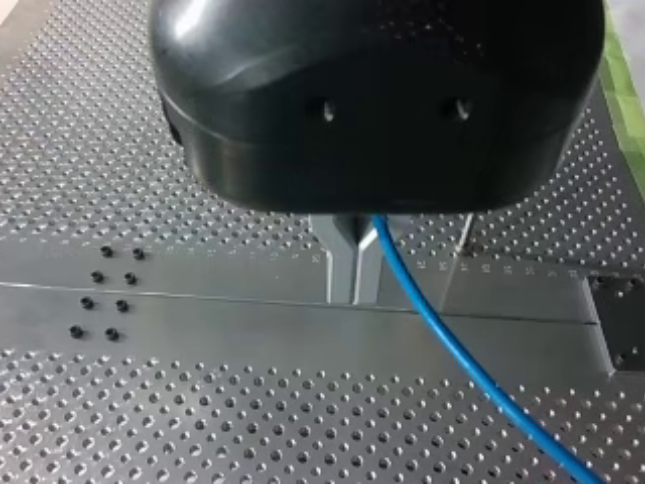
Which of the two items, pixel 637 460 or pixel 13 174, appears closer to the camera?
pixel 637 460

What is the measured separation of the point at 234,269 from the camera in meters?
0.565

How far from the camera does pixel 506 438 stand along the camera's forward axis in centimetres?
46.5

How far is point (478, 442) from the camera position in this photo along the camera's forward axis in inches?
18.18

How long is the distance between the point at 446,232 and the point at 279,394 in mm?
239

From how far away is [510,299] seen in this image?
0.555 m

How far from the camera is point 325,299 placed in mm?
547

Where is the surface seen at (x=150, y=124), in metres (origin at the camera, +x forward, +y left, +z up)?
(0.704, 0.198, 0.135)

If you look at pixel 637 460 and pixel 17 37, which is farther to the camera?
pixel 17 37

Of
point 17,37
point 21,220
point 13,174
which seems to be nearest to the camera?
point 21,220

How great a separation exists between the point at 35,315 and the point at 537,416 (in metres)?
0.423

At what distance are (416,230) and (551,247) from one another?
0.425 ft

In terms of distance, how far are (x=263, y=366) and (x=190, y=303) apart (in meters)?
0.091

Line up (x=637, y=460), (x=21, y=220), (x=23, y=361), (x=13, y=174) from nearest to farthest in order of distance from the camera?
(x=637, y=460) < (x=23, y=361) < (x=21, y=220) < (x=13, y=174)

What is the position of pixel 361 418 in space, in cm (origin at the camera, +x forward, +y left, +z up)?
(47.1, -3.0, -13.7)

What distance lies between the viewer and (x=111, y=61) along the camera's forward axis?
0.784 m

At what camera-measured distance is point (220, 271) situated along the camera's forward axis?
56.3 cm

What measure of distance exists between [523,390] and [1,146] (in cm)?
58.7

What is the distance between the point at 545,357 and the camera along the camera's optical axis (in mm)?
515

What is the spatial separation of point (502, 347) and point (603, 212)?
0.694 feet

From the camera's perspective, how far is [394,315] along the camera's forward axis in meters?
0.537

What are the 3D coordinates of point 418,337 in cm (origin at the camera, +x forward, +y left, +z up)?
(52.3, -8.2, -8.2)

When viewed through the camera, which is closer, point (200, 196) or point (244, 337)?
point (244, 337)
